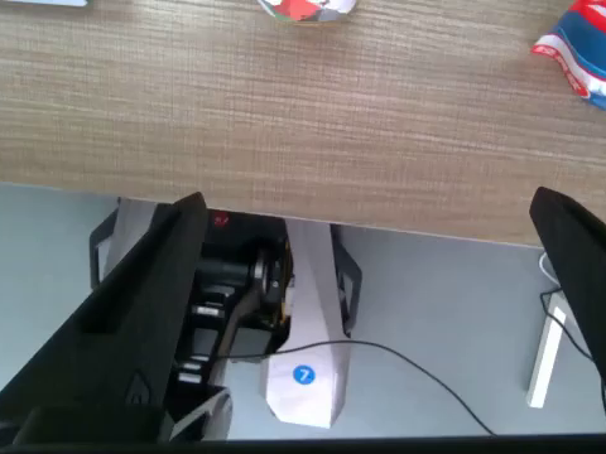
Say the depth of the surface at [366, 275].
Roughly 108cm
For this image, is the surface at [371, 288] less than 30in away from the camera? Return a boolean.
False
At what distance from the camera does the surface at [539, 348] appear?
Roughly 105cm
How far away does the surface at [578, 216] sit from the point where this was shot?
Roughly 10cm
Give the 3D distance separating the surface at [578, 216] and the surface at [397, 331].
Roughly 105cm
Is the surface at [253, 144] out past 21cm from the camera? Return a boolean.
True
